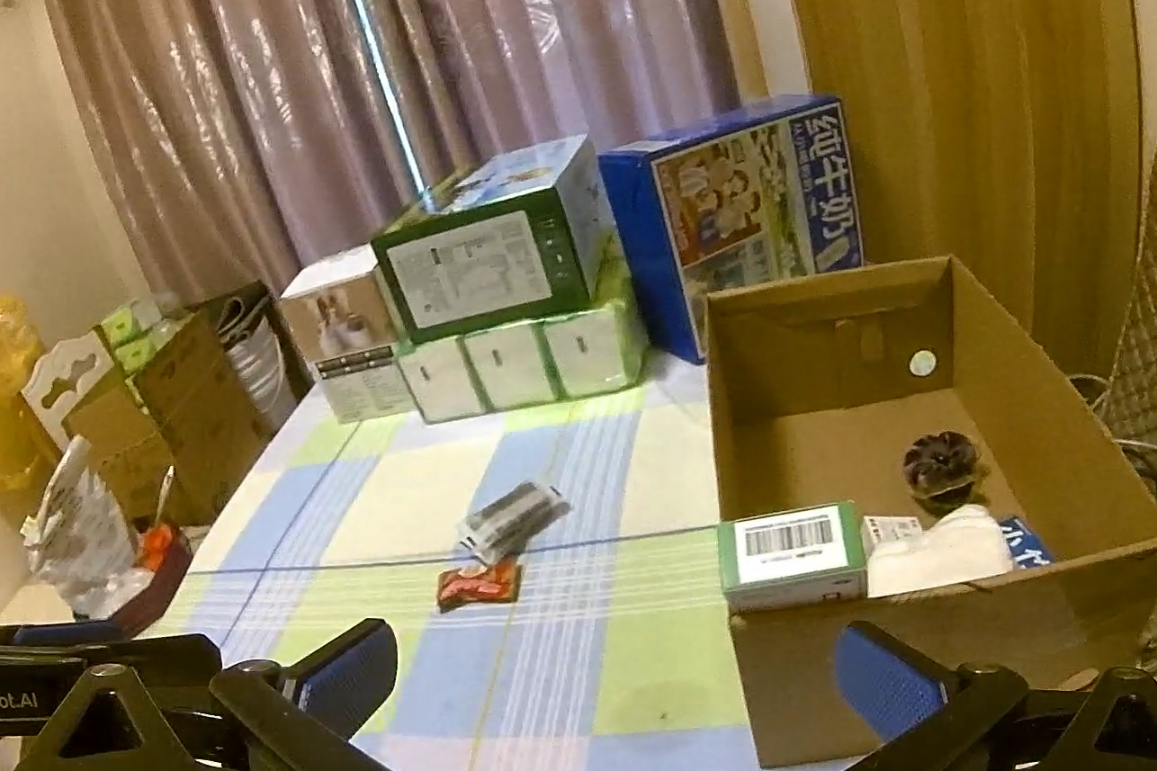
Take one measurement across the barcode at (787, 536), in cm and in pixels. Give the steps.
Actual size ~ 3.4 cm
Opposite edges: (745, 545), (831, 528)
Apparent size = sqrt((831 - 745)**2 + (545 - 528)**2) = 88 px
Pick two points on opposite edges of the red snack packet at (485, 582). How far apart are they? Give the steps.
Actual size ~ 6.6 cm
Opposite edges: (437, 591), (520, 577)
Apparent size = sqrt((520 - 437)**2 + (591 - 577)**2) = 84 px
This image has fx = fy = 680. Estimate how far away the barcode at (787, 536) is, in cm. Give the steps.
Depth = focal length * actual size / apparent size = 680 * 3.4 / 88 = 26.3 cm
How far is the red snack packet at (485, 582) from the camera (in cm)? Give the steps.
Depth = focal length * actual size / apparent size = 680 * 6.6 / 84 = 53.4 cm
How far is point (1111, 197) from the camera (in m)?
0.718
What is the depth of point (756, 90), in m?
1.014
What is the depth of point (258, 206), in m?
1.545
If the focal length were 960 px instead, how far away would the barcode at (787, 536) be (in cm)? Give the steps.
Depth = focal length * actual size / apparent size = 960 * 3.4 / 88 = 37.1 cm
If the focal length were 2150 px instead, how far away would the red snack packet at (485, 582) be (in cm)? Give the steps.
Depth = focal length * actual size / apparent size = 2150 * 6.6 / 84 = 168.9 cm
